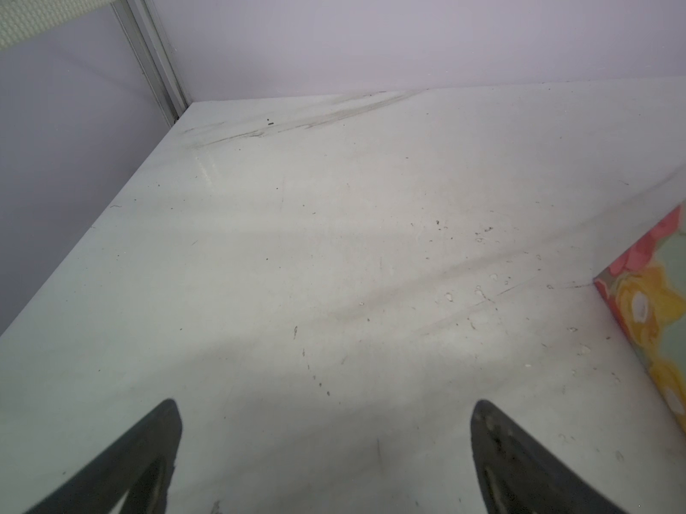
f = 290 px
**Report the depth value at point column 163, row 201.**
26.3 centimeters

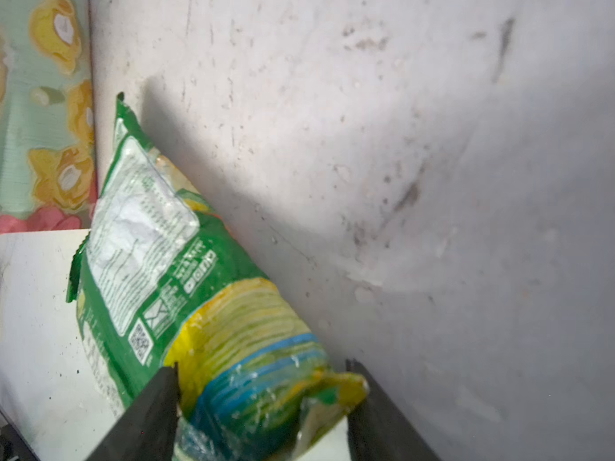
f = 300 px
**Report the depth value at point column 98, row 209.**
11.1 centimeters

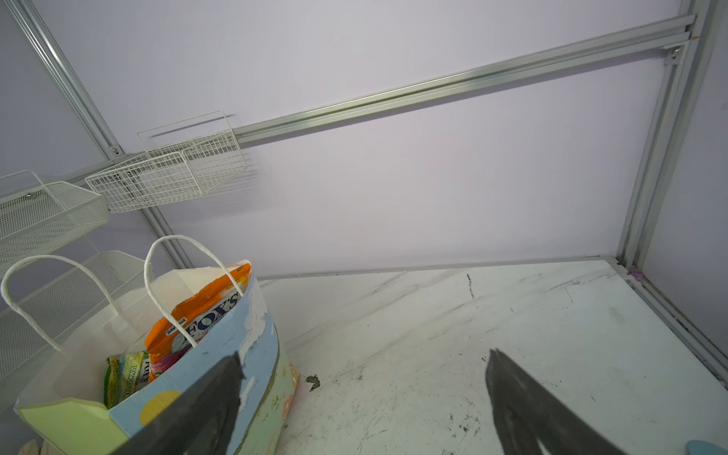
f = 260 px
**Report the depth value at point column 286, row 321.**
61.0 centimeters

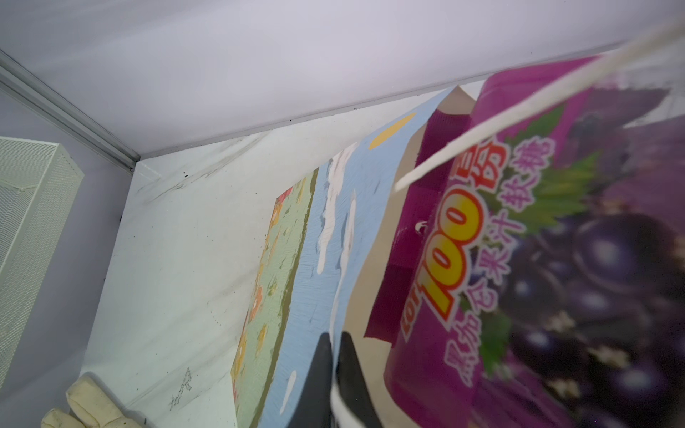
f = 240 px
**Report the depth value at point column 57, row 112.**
41.8 centimeters

